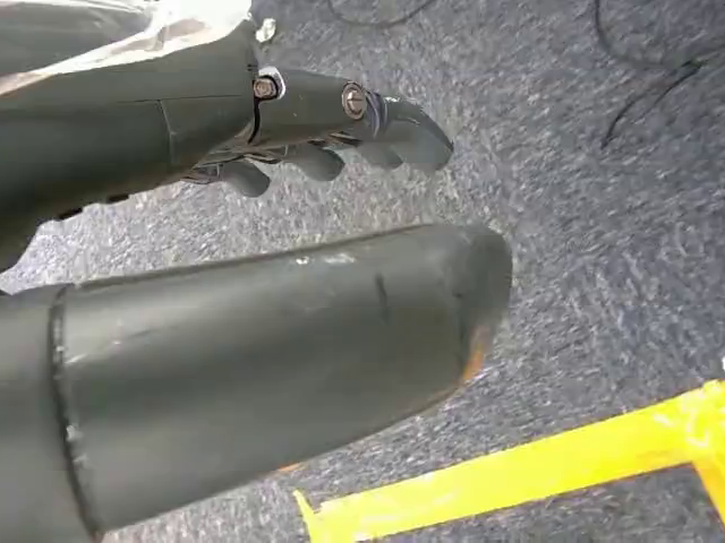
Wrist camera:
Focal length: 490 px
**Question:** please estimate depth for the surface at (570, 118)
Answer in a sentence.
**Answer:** The surface at (570, 118) lies at roughly 633 millimetres from the camera.

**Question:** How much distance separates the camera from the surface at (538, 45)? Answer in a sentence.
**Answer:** Seen from the camera, the surface at (538, 45) lies at a depth of 669 millimetres.

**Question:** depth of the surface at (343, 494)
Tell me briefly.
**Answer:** The surface at (343, 494) sits 705 millimetres from the camera.

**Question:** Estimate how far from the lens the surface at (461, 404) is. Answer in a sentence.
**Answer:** Measured from the camera, the surface at (461, 404) is 645 millimetres away.

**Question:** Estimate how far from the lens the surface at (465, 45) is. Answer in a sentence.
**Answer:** The distance from the camera to the surface at (465, 45) is 719 millimetres.

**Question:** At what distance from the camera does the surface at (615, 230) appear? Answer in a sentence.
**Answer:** The distance between the camera and the surface at (615, 230) comes out to 589 millimetres.

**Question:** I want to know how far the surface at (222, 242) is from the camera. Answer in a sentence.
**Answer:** The camera is separated from the surface at (222, 242) by 894 millimetres.

